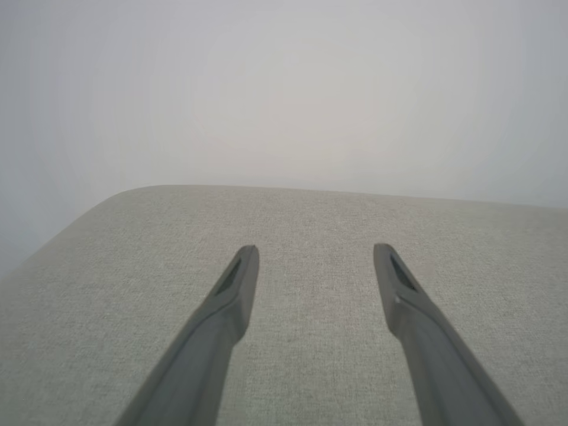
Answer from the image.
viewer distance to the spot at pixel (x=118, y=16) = 52.2 cm
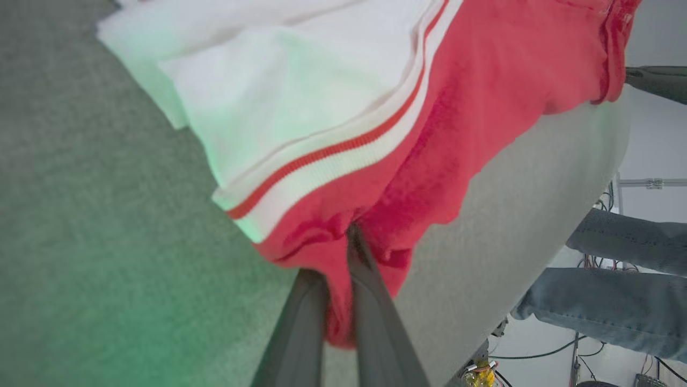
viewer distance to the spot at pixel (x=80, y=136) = 7.9 cm
